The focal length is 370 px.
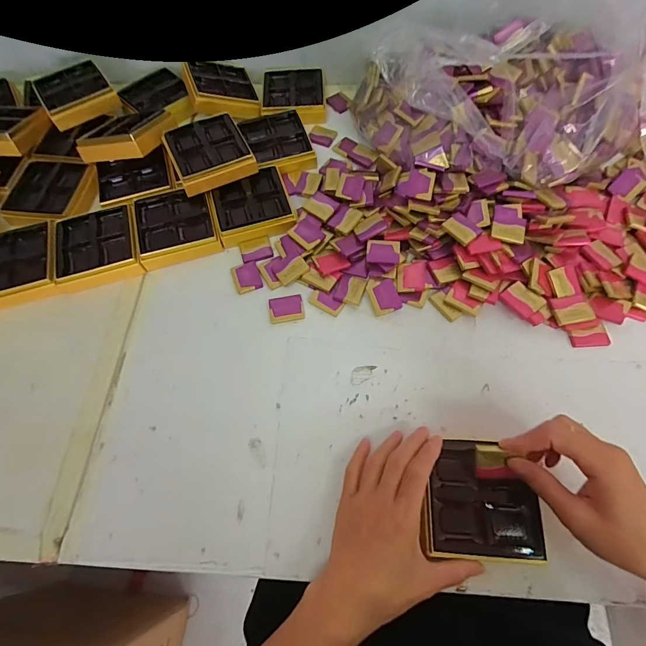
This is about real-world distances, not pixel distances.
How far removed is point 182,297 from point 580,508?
0.439 metres

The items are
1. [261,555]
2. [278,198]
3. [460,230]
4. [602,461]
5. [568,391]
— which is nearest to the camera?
[602,461]

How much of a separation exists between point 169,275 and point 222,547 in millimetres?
311

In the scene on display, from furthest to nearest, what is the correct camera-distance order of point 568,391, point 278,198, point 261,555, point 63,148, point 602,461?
point 63,148 > point 278,198 > point 568,391 > point 261,555 > point 602,461

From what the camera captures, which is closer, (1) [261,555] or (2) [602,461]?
(2) [602,461]

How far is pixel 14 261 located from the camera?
457mm

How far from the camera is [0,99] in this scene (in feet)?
2.020

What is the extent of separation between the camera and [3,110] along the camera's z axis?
21.86 inches

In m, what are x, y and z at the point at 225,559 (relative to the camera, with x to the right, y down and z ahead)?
(-0.089, 0.216, 0.341)

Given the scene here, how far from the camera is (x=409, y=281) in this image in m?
0.443

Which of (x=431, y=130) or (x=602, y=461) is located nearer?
(x=602, y=461)

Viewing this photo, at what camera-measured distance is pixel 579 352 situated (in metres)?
0.411

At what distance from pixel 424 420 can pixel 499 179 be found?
0.323 m

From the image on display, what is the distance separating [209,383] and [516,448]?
0.993 ft

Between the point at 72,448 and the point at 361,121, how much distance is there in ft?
1.817

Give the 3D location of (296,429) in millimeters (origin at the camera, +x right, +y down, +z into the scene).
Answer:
(-28, 110, 388)

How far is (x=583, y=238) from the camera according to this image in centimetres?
44.7

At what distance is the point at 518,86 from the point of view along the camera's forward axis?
1.681 feet

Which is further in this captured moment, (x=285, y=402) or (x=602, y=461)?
(x=285, y=402)

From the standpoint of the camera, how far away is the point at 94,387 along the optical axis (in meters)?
0.416

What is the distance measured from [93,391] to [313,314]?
0.847 ft

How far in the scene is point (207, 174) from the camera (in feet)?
1.588

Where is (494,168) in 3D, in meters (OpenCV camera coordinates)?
(0.220, -0.198, 0.480)
